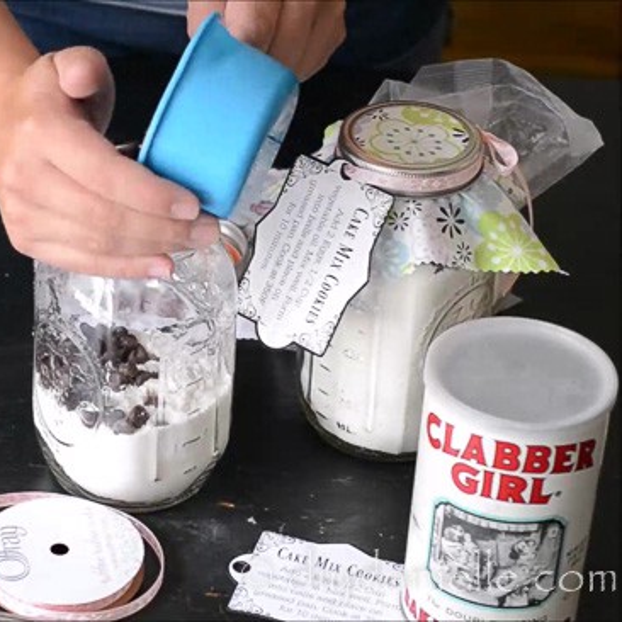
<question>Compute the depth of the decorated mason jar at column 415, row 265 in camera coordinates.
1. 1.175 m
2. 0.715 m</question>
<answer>1</answer>
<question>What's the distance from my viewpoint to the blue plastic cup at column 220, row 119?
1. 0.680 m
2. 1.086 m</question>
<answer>2</answer>
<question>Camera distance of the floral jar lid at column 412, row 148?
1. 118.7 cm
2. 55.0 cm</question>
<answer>1</answer>
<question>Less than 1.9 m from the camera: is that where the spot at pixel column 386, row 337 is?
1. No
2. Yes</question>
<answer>2</answer>
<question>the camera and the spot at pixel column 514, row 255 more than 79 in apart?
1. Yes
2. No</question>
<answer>2</answer>
